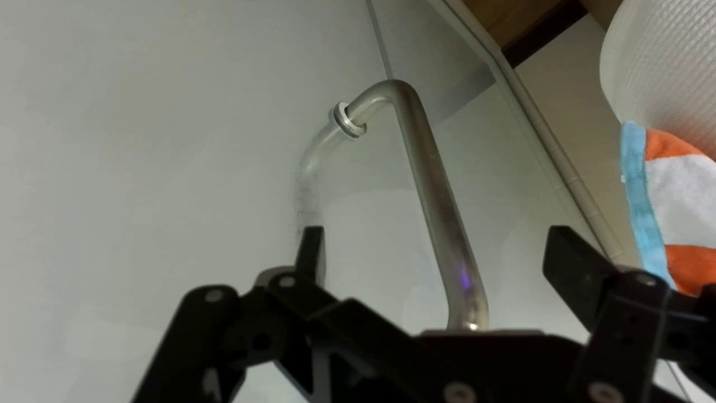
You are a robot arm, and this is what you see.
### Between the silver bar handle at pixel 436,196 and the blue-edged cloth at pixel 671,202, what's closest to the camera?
silver bar handle

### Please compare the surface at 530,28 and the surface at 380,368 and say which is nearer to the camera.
surface at 380,368

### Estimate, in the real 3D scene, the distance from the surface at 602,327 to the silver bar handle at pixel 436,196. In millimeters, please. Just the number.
131

